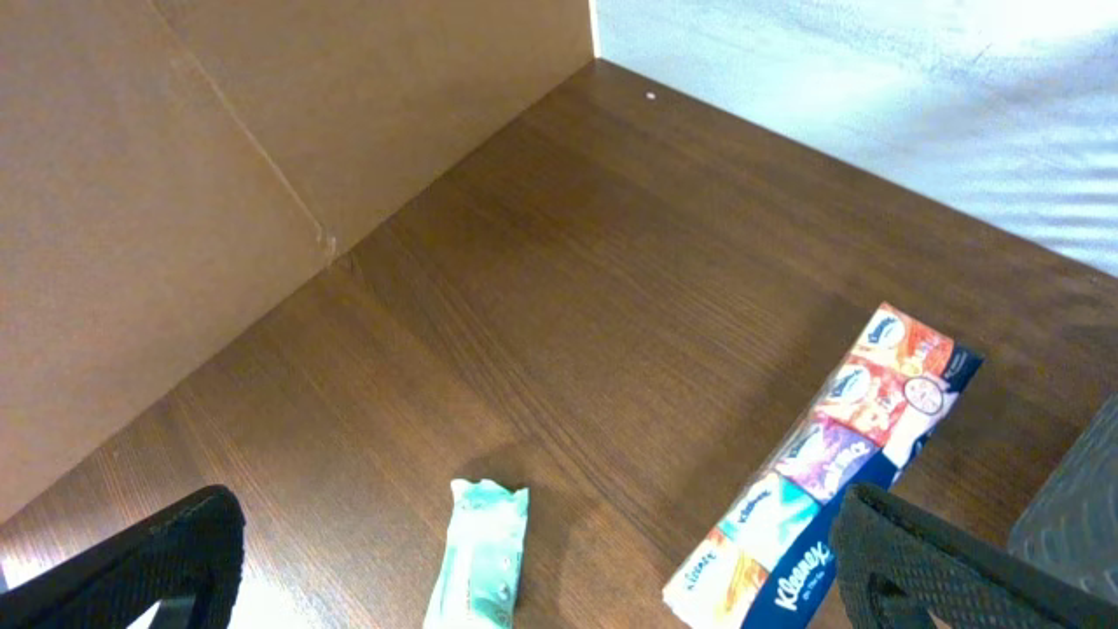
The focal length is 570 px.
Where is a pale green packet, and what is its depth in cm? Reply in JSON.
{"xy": [479, 575], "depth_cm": 38.1}
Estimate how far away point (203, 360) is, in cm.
56.6
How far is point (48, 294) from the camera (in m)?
0.435
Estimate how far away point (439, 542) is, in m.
0.435
